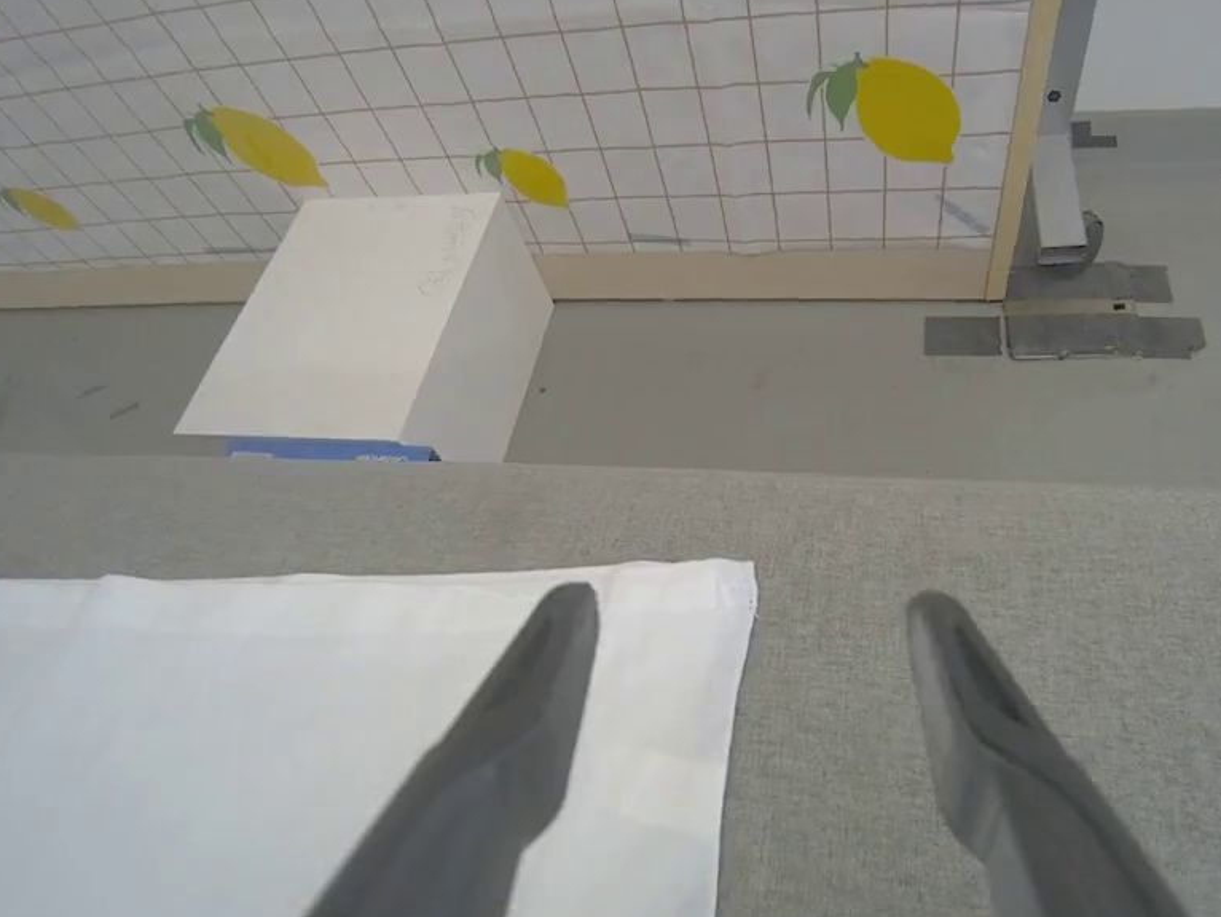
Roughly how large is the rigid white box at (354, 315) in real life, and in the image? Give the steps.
True size ≈ 27.4 cm
Endpoints: (244, 305), (545, 333)
Size in pixels = √((545 - 244)² + (333 - 305)²) = 302 px
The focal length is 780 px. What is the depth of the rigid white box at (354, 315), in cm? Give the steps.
Depth = focal length · true size / size in pixels = 780 · 27.4 / 302 = 70.8 cm
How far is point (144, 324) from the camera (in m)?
0.94
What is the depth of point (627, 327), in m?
0.81
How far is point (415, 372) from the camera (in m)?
0.64
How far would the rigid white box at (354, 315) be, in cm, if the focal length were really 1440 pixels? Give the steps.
Depth = focal length · true size / size in pixels = 1440 · 27.4 / 302 = 130.6 cm
